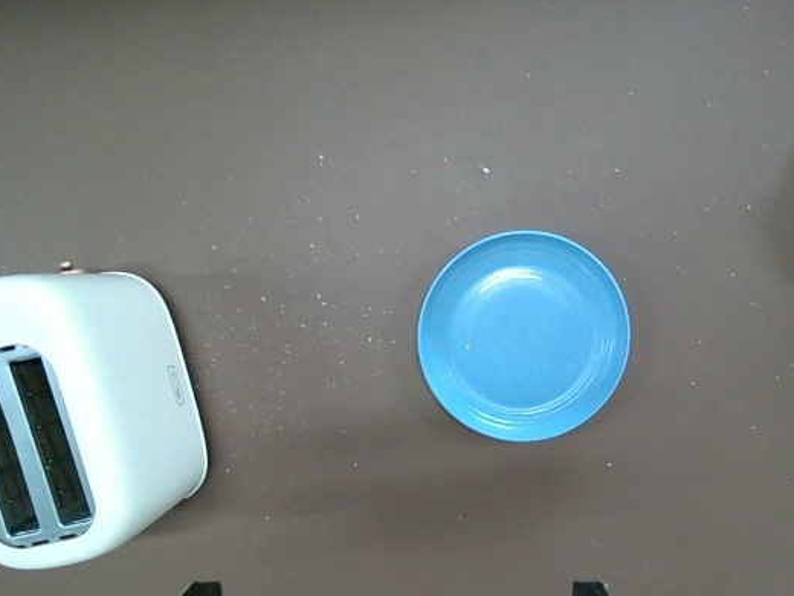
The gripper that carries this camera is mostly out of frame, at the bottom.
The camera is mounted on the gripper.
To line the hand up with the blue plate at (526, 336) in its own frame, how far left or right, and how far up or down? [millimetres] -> Right 95 millimetres, then up 58 millimetres
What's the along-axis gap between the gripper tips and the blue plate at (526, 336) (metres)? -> About 0.410 metres
